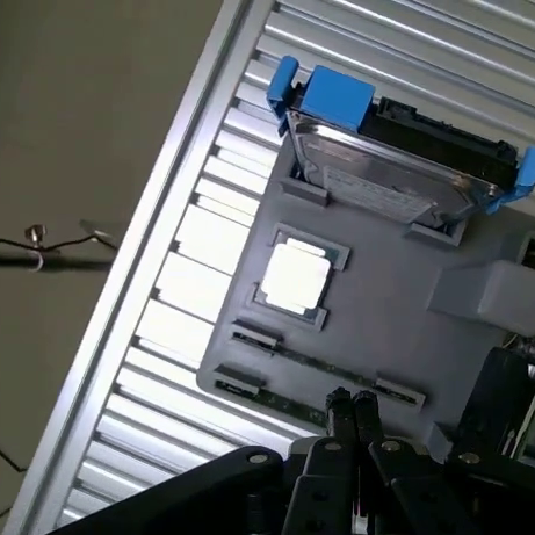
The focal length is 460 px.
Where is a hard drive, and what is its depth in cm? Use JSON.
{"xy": [384, 159], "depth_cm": 19.7}
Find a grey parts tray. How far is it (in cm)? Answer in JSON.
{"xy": [377, 331], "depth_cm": 33.5}
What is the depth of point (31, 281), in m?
1.19
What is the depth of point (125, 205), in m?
1.16
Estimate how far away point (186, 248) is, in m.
0.35
